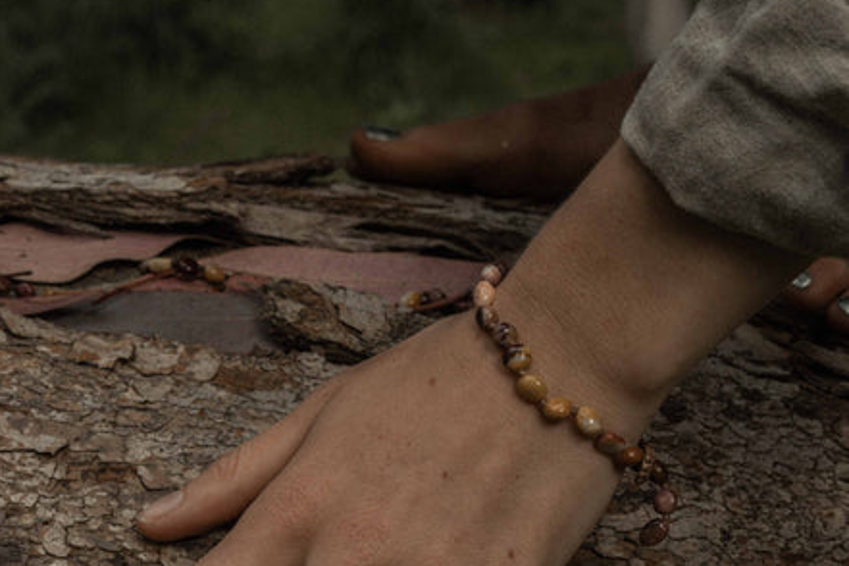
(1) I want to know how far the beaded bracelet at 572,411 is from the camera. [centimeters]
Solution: 43.0
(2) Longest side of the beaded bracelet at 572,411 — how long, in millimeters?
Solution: 73
